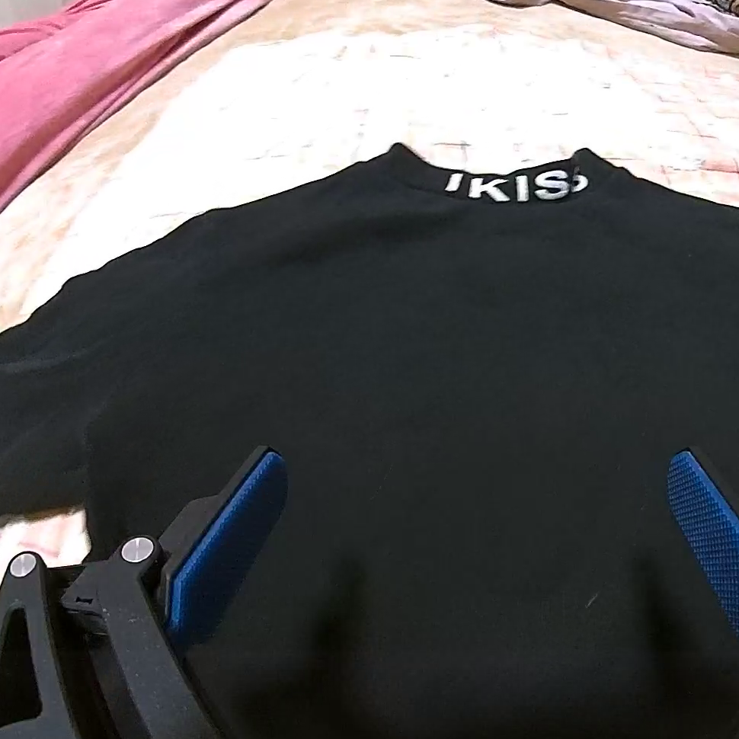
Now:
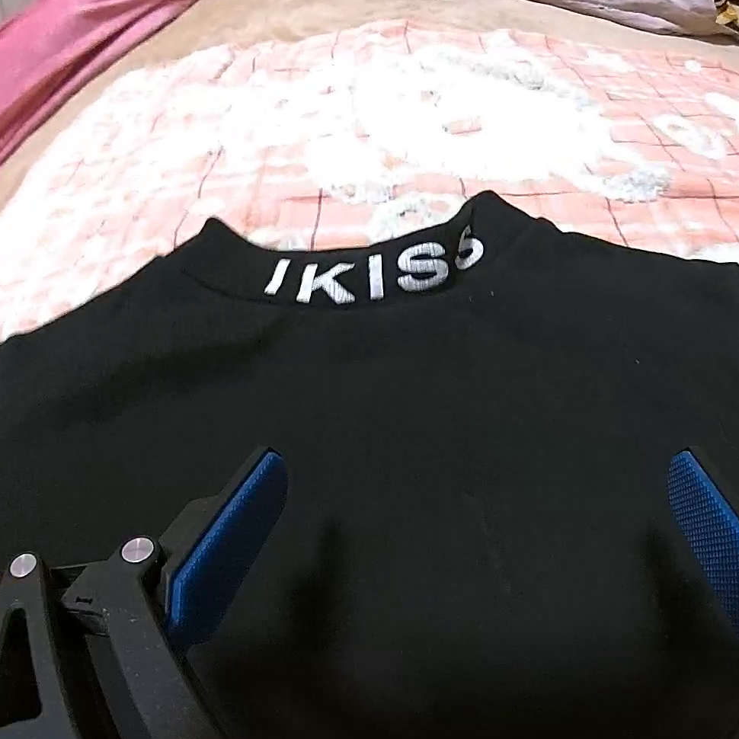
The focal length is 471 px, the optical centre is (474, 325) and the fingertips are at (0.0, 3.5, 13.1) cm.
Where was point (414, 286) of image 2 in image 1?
[546, 196]
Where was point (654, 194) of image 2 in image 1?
[694, 166]
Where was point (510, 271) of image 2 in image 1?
[605, 198]
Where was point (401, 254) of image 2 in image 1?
[538, 176]
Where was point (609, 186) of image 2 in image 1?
[663, 157]
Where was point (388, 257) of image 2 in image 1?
[530, 177]
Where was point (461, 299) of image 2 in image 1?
[574, 211]
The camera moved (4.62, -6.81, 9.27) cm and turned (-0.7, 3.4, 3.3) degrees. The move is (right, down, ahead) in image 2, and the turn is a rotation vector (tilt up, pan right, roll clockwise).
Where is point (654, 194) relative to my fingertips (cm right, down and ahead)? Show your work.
Same point in image 1: (694, 166)
Lens distortion: too large to triangulate
Depth by eye ~ 26.6 cm
Right of the camera ~ 11.0 cm
Down from the camera ~ -8.0 cm
Offset = (right, down, depth) - fingertips = (11.0, -8.0, 26.6) - (0.0, 3.5, 13.1) = (11.0, -11.5, 13.5) cm
Between the fingers? no
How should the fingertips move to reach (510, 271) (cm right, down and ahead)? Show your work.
Same point in image 1: (605, 198)
Lens distortion: too large to triangulate
Depth by eye ~ 19.6 cm
Right of the camera = (x - centre x) * depth / focal length = (510 - 474) * 19.6 / 471 = 1.5 cm
Down from the camera = (y - centre y) * depth / focal length = (271 - 325) * 19.6 / 471 = -2.2 cm
Offset = (right, down, depth) - fingertips = (1.5, -2.2, 19.6) - (0.0, 3.5, 13.1) = (1.5, -5.7, 6.5) cm
Between the fingers? no
